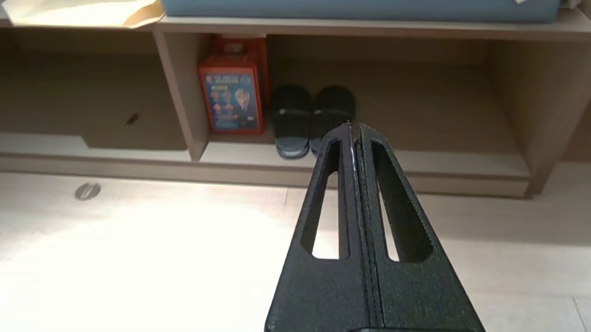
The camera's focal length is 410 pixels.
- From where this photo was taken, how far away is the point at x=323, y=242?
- 85.6 cm
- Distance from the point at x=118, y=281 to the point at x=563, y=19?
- 98.5 cm
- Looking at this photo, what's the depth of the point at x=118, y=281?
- 84.6 cm
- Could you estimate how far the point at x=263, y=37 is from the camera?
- 99.1 cm
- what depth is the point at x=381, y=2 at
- 68.5 cm
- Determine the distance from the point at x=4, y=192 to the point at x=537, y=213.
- 129.5 cm
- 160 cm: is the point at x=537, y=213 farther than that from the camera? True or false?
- false
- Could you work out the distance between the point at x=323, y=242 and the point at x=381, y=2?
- 48.6 cm
